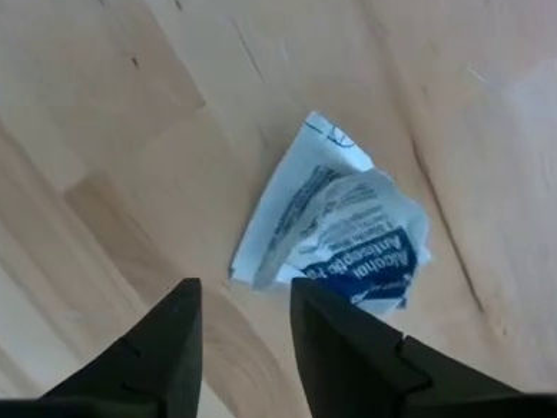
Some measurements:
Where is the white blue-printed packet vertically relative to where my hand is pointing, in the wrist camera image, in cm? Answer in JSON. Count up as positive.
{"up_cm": 1.4}
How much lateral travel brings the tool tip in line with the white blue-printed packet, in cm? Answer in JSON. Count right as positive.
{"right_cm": 2.0}
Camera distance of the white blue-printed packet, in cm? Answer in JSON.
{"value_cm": 11.5}
